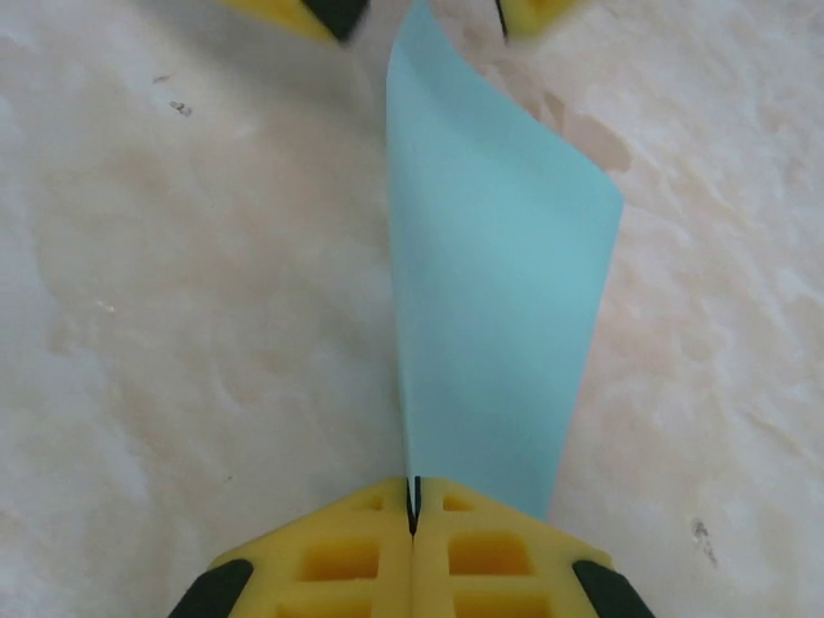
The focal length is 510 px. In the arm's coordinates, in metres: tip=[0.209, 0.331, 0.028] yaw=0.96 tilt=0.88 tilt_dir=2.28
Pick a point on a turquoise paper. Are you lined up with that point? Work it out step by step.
Turquoise paper: at (505, 215)
Where the gripper would land if lowered straight down: (386, 508)
Error right in the image ≈ 0.034 m
Error up in the image ≈ 0.082 m
Image right, in the arm's axes = (cos(yaw), sin(yaw)) = (cos(0.96), sin(0.96)) = (0.574, 0.819)
Image up, in the arm's axes = (-sin(yaw), cos(yaw)) = (-0.819, 0.574)
Move = error right × image right + error up × image up = 0.034 × (0.574, 0.819) + 0.082 × (-0.819, 0.574) = (-0.048, 0.075) m
New position = tip + move = (0.209, 0.331) + (-0.048, 0.075) = (0.161, 0.406) m
Distance to move = √((-0.048)² + 0.075²) = 0.089 m
Lined up (within 0.02 m)? 0.089 ≥ 0.02, so no
